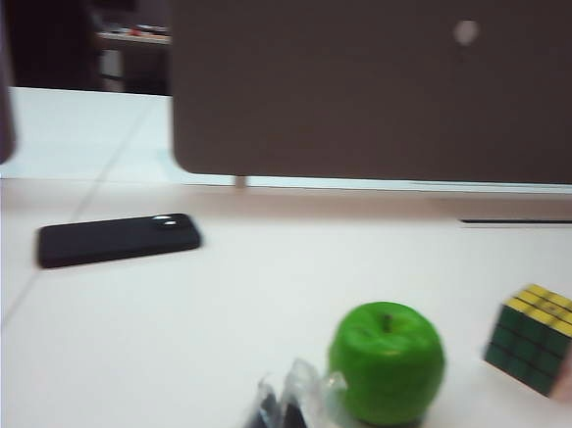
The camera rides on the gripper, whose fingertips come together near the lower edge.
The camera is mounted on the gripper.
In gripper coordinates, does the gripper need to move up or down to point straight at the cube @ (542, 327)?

Down

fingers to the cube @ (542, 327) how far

30 cm

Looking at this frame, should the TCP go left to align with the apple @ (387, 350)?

No

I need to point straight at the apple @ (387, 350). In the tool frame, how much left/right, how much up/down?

5 cm right, 11 cm down

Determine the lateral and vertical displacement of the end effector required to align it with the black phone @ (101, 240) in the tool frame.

23 cm left, 16 cm down

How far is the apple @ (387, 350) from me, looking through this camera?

27 cm

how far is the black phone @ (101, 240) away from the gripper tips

45 cm

